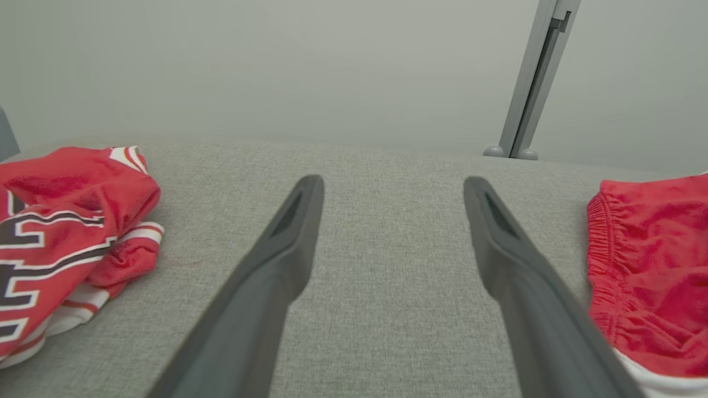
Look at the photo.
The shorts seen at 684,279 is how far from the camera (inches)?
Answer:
8 inches
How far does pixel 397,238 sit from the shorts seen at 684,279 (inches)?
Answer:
7 inches
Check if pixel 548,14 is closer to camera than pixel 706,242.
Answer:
Nope
